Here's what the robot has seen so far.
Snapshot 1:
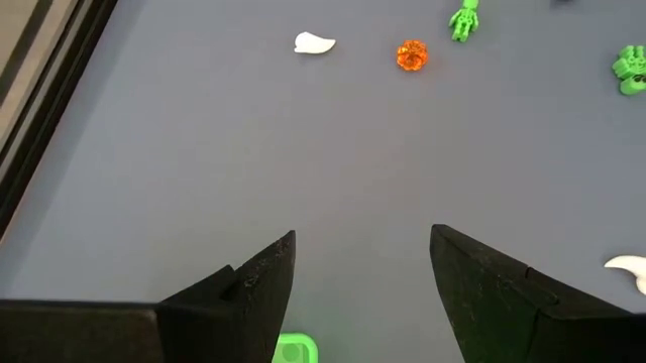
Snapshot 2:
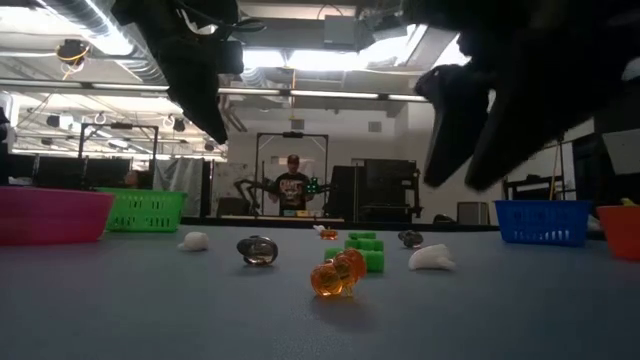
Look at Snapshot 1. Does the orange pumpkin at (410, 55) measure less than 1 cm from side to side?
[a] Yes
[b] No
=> b
